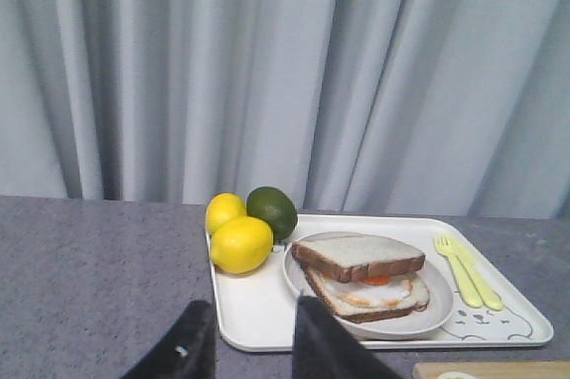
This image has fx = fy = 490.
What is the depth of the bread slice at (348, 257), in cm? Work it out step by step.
Physical size ~ 13.9 cm
Endpoints: (302, 263), (420, 250)
Apparent size = sqrt((420 - 302)**2 + (263 - 250)**2) = 119 px
Depth = focal length * physical size / apparent size = 490 * 13.9 / 119 = 57.2 cm
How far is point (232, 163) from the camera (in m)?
0.756
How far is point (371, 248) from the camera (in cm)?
57.1
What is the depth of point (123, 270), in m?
0.568
